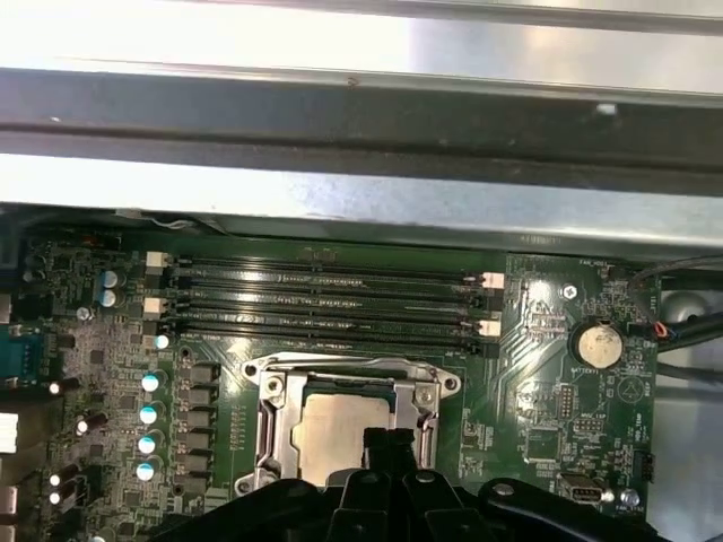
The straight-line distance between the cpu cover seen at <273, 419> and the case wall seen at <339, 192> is 6.6 inches.
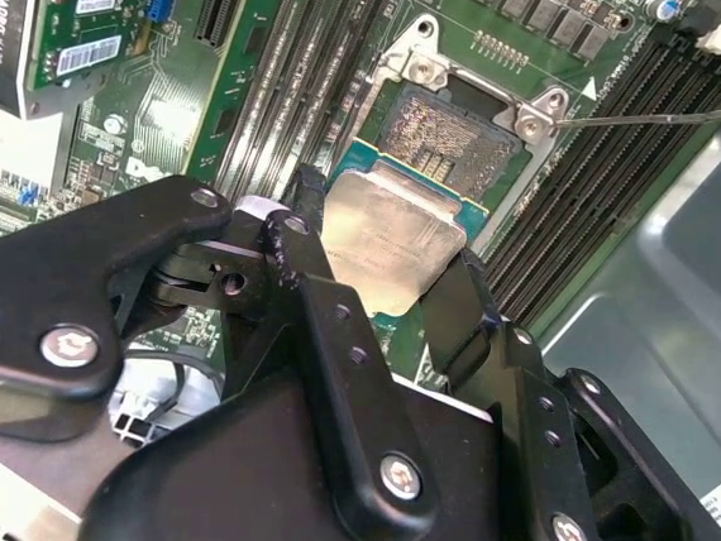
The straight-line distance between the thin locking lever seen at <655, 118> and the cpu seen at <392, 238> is 4.6 inches.
